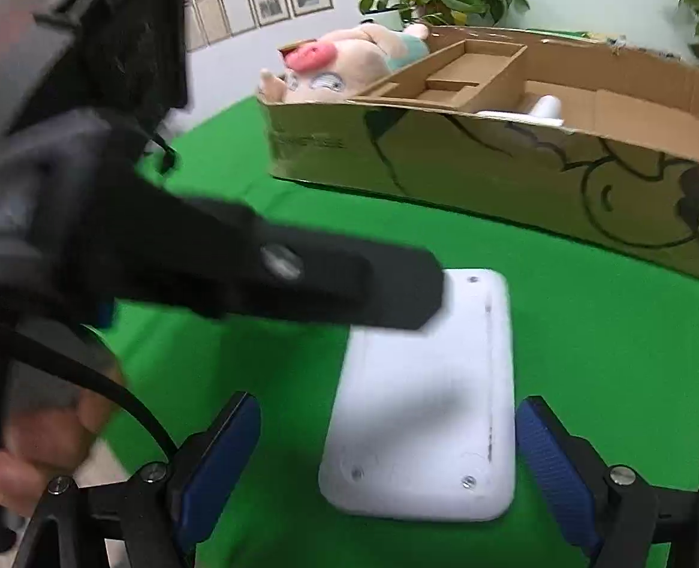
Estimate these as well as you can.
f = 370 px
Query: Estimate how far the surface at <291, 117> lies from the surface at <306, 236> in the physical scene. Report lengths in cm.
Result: 21.7 centimetres
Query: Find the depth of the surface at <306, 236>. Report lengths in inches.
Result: 2.6 inches
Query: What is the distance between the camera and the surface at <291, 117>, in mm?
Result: 247 millimetres
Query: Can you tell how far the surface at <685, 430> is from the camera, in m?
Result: 0.097 metres
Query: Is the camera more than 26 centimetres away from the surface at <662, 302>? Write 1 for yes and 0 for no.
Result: 0
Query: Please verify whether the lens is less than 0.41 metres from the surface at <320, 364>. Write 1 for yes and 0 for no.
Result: 1
